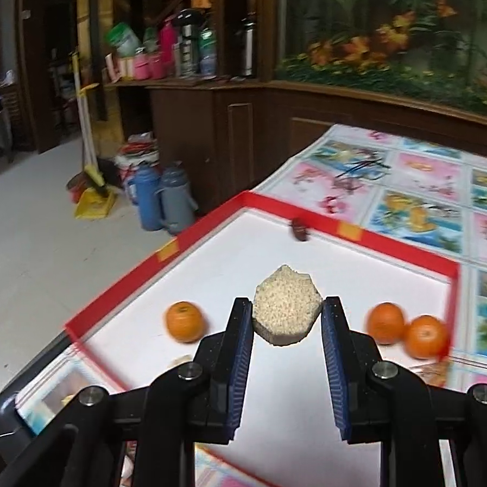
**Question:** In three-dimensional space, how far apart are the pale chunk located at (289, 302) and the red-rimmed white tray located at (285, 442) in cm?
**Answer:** Between the pale chunk located at (289, 302) and the red-rimmed white tray located at (285, 442), the distance is 12.9 centimeters.

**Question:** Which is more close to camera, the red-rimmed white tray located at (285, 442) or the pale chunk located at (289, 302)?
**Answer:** Looking at the red-rimmed white tray located at (285, 442) and the pale chunk located at (289, 302), what sits nearer the lens is the pale chunk.

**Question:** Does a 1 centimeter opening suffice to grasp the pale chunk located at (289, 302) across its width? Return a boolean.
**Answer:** false

